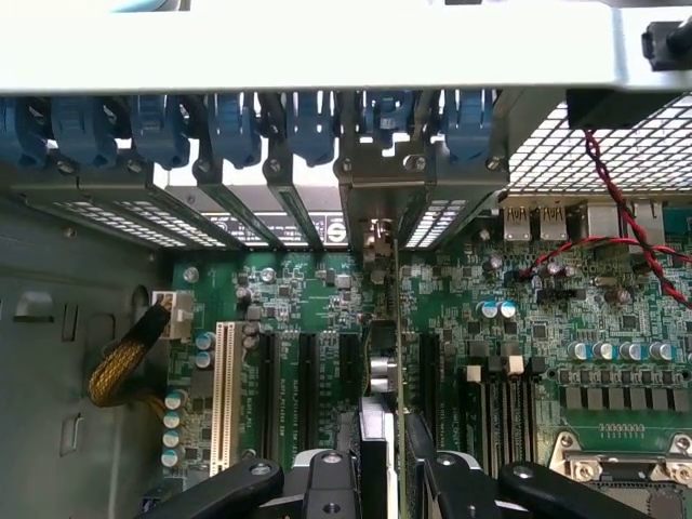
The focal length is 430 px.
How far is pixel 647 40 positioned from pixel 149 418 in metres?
0.24

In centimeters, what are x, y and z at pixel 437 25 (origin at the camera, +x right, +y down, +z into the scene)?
(1.7, -4.5, 7.9)

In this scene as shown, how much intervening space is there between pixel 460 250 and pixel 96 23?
0.18m

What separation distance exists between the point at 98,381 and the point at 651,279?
0.26m

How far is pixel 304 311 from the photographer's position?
22.4 centimetres

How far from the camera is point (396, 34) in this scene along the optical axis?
0.259ft

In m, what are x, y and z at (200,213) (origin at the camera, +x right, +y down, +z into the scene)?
(-0.054, -0.019, 0.158)

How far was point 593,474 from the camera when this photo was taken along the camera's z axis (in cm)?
20.4

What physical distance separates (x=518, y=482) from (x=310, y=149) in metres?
0.10

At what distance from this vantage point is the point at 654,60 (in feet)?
0.26

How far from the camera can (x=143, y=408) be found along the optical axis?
21.1 cm

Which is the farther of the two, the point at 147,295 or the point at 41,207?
the point at 147,295

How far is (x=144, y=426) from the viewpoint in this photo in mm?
213

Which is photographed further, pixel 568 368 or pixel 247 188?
pixel 568 368

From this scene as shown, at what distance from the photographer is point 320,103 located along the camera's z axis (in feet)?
0.36

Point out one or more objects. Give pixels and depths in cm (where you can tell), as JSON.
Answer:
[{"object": "green board", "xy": [293, 293], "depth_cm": 22.6}, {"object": "blue clips", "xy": [315, 120], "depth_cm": 10.8}, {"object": "gpu", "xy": [388, 346]}]

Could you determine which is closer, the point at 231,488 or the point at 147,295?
the point at 231,488

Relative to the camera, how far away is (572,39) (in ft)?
0.26
